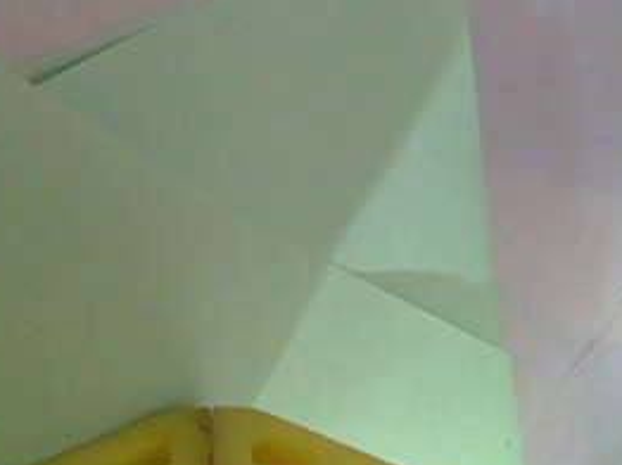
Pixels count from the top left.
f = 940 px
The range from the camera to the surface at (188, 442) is 84 mm.
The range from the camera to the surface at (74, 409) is 83 mm.
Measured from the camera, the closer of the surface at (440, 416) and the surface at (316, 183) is the surface at (316, 183).
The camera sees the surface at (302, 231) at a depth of 102 mm.
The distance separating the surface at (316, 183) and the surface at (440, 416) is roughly 49 mm.
